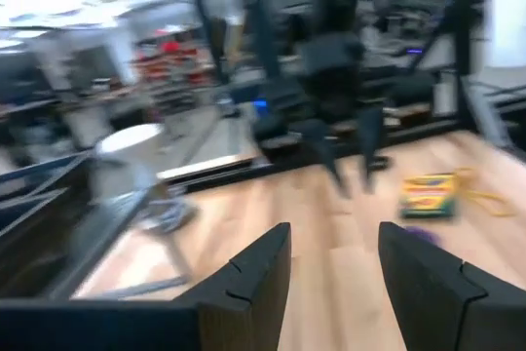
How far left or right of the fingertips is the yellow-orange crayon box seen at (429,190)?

16.6 cm right, roughly.

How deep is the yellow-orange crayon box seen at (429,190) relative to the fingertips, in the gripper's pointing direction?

Roughly 33.0 cm.

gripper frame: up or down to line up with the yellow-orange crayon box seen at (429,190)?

The gripper should go down.

